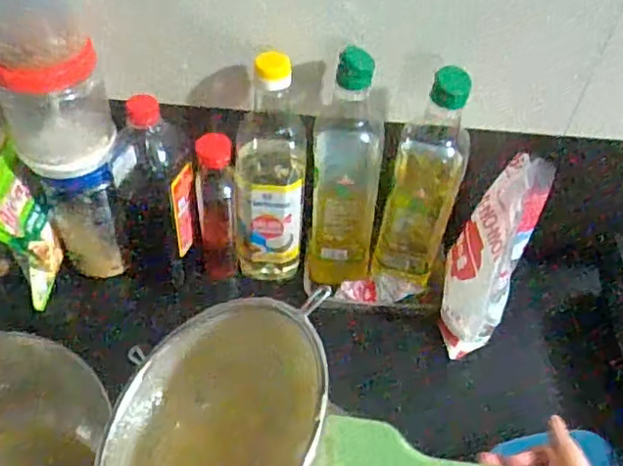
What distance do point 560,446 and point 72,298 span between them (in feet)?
1.835

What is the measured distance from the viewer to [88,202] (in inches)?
25.22

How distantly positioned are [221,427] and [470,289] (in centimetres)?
33.6

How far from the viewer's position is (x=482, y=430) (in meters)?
0.703

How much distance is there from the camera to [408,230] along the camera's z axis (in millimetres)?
674

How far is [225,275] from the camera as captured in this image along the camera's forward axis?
74.4cm

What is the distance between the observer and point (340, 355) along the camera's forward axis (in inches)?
28.13

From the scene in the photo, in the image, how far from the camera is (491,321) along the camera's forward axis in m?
0.641

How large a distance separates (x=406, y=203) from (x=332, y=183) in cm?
8.3

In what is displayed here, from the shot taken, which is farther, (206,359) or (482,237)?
(482,237)

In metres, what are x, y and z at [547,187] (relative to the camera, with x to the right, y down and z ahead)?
(0.255, -0.049, 0.658)

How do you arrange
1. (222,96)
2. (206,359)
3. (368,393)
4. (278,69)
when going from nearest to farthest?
1. (206,359)
2. (278,69)
3. (222,96)
4. (368,393)

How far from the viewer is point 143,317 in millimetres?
743

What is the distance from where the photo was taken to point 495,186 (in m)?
0.654

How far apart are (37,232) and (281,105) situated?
0.303m

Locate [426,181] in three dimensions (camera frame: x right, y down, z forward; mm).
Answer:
(122, -54, 643)

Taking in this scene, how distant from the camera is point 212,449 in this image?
41.9cm

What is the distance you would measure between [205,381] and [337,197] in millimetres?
293

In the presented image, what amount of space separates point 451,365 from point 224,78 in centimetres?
40.7

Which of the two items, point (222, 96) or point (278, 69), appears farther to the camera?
point (222, 96)

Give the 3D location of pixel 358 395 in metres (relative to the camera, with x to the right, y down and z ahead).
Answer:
(0.054, 0.188, 0.707)

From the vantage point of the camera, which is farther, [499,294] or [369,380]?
[369,380]

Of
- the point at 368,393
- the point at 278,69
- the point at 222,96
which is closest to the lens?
the point at 278,69
